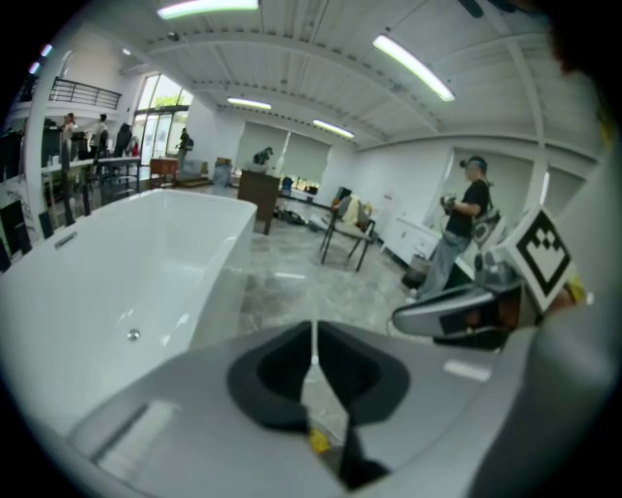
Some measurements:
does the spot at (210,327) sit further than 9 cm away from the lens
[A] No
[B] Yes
B
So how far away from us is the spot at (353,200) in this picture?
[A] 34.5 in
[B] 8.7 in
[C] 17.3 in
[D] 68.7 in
D
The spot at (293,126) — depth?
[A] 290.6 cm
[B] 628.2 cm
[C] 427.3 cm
C
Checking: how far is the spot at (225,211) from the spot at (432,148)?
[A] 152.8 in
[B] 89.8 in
A
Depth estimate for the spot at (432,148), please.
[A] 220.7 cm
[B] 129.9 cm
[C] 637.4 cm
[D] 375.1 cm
A
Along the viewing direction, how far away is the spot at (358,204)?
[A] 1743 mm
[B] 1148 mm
A
